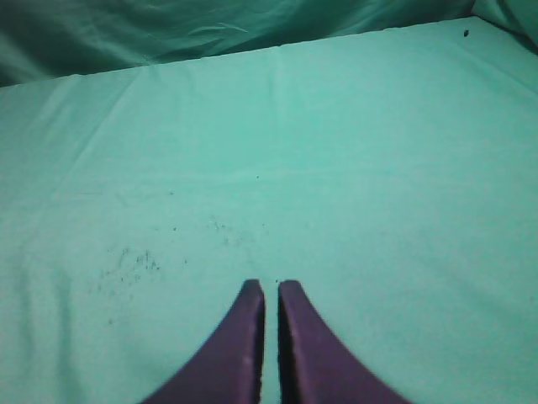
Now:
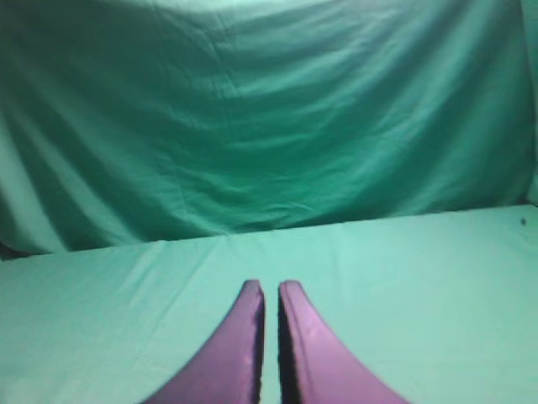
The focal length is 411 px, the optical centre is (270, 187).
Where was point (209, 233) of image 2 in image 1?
[130, 64]
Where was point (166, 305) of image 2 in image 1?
[84, 138]
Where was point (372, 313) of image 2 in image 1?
[305, 131]
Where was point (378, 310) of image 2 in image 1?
[311, 127]
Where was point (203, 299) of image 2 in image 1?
[126, 130]
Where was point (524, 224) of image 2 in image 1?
[466, 36]
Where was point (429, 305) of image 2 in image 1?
[363, 118]
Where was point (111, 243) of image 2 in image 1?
[17, 80]
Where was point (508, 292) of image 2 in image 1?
[442, 101]
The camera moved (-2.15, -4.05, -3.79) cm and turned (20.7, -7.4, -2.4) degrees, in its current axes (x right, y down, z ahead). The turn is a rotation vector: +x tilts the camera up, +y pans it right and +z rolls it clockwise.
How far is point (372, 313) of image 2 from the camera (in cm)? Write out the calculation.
Match in image 1: (305, 131)
Lens distortion: small
Without the rotation = (305, 131) rotated by (-20.7, 7.4, 2.4) degrees = (360, 285)
Disparity in y = 285 - 313 = -28 px
Pixels from centre = 285 - 187 = 98 px
Depth = (focal length * move down - pixels from centre * move ahead) / disparity = (411 * (-4.05) - 98 * (-3.79)) / (-28) = (-1664.55 - (-371.42)) / (-28) = -1293.13 / (-28) = 46.2 cm
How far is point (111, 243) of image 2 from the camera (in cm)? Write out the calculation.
Match in image 1: (17, 80)
Lens distortion: small
Without the rotation = (17, 80) rotated by (-20.7, 7.4, 2.4) degrees = (93, 225)
Disparity in x = 93 - 111 = -18 px
Pixels from centre = 93 - 270 = -177 px
Depth = (focal length * move right - pixels from centre * move ahead) / disparity = (411 * (-2.15) - (-177) * (-3.79)) / (-18) = (-883.65 - 670.83) / (-18) = -1554.48 / (-18) = 86.4 cm
